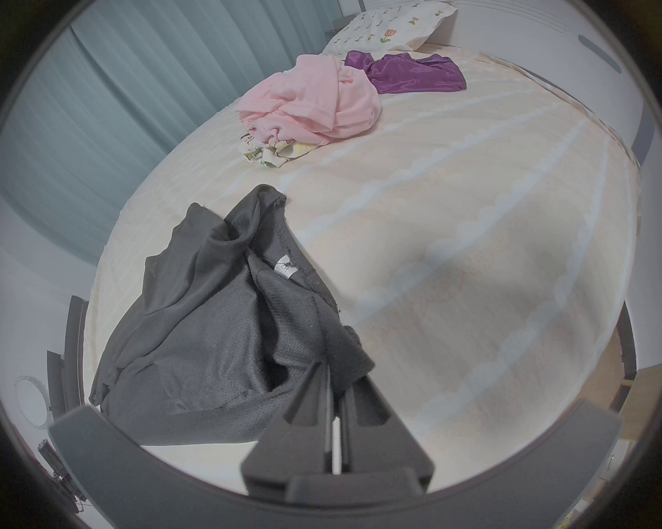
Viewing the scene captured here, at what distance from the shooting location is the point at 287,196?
17.1cm

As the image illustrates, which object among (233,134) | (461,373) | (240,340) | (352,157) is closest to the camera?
(461,373)

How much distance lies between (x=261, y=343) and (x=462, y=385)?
0.417 ft

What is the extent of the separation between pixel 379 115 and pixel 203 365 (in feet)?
1.146

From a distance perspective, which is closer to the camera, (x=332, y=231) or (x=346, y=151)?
(x=332, y=231)

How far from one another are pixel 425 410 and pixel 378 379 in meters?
0.034

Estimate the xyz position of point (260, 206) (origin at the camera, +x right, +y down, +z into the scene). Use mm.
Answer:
(-67, -55, 158)

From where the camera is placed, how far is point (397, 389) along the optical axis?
8.5cm

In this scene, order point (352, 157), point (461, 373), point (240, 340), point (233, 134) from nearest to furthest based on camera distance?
point (461, 373), point (240, 340), point (352, 157), point (233, 134)

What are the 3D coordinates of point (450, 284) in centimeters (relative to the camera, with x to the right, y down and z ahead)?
(7.5, 1.2, 9.8)

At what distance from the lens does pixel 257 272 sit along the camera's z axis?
13.0 cm

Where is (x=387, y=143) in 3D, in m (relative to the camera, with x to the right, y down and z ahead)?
(0.062, -0.133, 0.167)

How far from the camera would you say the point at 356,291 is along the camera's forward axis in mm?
116

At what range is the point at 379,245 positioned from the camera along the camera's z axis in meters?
0.124

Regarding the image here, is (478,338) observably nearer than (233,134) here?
Yes

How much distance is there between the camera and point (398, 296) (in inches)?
4.20

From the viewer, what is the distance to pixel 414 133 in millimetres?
164

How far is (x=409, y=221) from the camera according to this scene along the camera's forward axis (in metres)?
0.123

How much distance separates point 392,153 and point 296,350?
0.641ft

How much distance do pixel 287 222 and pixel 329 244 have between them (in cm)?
4.8

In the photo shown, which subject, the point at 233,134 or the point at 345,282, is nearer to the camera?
the point at 345,282

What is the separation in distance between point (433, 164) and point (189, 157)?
0.637m

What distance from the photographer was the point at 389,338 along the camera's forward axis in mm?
98
